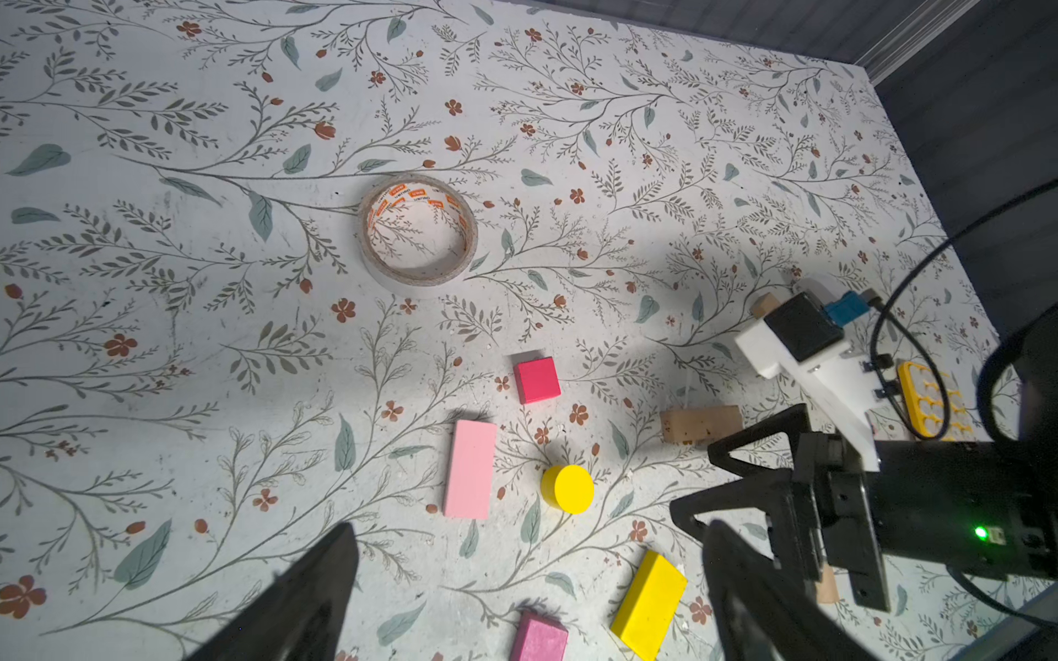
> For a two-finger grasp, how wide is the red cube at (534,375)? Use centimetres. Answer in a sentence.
The red cube at (534,375) measures 3.2 cm across.
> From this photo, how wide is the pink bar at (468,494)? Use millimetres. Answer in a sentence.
For the pink bar at (468,494), the width is 30 mm.
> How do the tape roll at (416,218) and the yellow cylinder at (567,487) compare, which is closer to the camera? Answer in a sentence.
Between the tape roll at (416,218) and the yellow cylinder at (567,487), the one more in the foreground is the yellow cylinder.
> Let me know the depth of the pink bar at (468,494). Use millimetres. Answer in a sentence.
The pink bar at (468,494) sits 253 mm from the camera.
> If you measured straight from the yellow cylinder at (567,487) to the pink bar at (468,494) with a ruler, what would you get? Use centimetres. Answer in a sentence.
The Euclidean distance from the yellow cylinder at (567,487) to the pink bar at (468,494) measures 6.8 cm.
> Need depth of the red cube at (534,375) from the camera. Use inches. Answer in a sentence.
In this image, the depth of the red cube at (534,375) is roughly 11.4 in.
